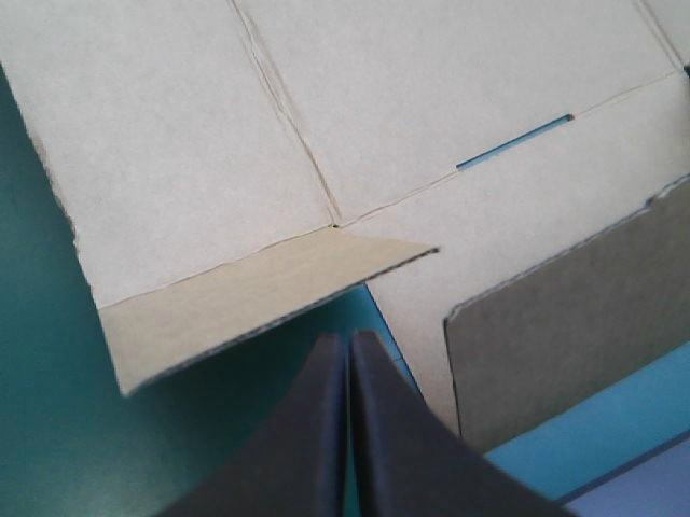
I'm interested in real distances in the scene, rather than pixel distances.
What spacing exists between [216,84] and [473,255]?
14.5cm

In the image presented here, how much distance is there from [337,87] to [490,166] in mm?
81

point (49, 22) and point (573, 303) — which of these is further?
point (49, 22)

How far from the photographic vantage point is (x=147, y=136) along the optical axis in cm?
24.8

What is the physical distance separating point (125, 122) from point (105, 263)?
69mm

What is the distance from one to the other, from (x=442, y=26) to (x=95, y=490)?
252 millimetres

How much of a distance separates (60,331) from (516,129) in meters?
0.215

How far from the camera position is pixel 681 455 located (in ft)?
0.651

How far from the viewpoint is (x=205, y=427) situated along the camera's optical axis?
0.676 ft

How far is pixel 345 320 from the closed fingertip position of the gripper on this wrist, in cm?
9.8

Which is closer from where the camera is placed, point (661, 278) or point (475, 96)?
point (661, 278)

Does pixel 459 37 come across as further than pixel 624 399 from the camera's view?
Yes

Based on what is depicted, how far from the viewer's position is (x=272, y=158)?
0.243 metres

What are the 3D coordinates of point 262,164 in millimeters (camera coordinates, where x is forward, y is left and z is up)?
(243, 36, 31)

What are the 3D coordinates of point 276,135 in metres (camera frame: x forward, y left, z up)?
(0.247, 0.030, 0.045)

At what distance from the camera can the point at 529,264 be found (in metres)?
0.224

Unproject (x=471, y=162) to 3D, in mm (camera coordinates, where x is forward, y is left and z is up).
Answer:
(241, -59, 32)

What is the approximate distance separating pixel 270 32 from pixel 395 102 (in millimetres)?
74

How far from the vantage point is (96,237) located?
0.232 metres

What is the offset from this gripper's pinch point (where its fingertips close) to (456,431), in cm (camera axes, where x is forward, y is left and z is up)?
(8.4, -4.2, -4.4)

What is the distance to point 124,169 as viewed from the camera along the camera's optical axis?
243 mm

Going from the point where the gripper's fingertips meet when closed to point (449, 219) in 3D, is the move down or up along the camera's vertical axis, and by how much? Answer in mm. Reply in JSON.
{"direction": "up", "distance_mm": 37}

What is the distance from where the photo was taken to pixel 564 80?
0.831ft

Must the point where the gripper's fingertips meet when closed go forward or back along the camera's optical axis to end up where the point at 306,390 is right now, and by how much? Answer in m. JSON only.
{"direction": "back", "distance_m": 0.030}

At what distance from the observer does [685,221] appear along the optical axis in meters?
0.221
